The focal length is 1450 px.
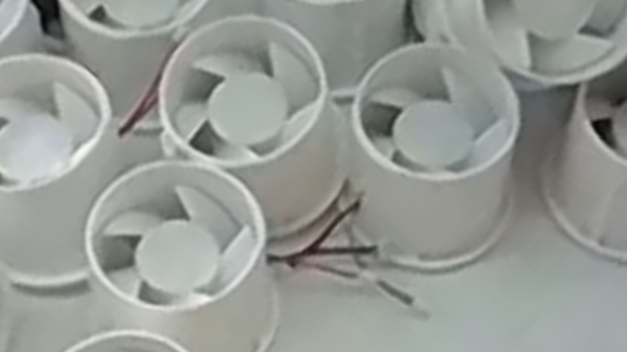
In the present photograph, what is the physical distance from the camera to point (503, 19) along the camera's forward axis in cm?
43.4

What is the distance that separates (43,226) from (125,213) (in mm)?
25

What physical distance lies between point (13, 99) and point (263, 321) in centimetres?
10.4

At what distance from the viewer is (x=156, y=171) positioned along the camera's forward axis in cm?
43.3

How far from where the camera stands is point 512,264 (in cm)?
46.8

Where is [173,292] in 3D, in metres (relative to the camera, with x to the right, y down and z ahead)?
(-0.041, 0.034, 0.422)

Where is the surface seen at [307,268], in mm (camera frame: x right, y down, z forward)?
(-2, 29, 460)

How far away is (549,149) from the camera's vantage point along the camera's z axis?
481 millimetres

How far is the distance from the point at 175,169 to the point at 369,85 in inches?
2.70

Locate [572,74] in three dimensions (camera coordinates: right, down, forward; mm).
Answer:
(78, -30, 437)

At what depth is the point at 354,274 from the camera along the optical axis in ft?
1.512

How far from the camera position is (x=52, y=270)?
17.52 inches

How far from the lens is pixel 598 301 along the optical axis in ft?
1.529

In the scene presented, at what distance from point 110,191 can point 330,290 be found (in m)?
0.078

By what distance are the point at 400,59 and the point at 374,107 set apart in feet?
0.055

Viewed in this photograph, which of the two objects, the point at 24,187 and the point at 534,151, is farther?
the point at 534,151

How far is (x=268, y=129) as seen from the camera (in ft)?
1.471

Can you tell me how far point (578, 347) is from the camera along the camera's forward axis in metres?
0.460

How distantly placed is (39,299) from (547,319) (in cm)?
16.3
